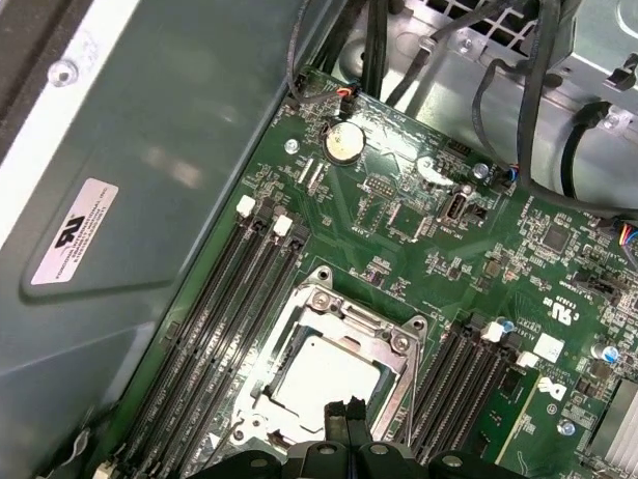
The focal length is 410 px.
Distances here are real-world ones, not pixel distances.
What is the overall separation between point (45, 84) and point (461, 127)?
212mm

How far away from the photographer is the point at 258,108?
0.655ft

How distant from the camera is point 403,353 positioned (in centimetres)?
20.7

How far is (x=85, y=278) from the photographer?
0.122 meters

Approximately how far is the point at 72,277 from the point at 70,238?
0.052 ft

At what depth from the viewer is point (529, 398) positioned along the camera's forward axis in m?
0.180

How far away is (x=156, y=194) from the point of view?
0.460ft

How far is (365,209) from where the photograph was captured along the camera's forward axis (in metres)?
0.217

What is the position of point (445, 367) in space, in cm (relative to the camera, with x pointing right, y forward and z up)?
(6.4, 20.9, -6.5)

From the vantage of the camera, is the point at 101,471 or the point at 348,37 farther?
the point at 348,37

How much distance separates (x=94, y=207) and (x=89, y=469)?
173mm

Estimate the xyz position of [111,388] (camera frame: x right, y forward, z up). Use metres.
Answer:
(-0.106, 0.205, -0.076)

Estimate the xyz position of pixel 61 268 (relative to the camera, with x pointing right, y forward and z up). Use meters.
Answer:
(-0.068, 0.107, -0.008)

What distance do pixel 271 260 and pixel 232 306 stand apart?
0.102 ft

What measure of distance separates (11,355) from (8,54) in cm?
7.9

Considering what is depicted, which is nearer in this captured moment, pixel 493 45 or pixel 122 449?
pixel 122 449

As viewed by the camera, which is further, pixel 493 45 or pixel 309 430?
pixel 493 45

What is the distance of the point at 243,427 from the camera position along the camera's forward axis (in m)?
0.208

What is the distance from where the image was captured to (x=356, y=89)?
0.669 feet

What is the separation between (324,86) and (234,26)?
3.63 inches

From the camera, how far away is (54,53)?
0.223 feet
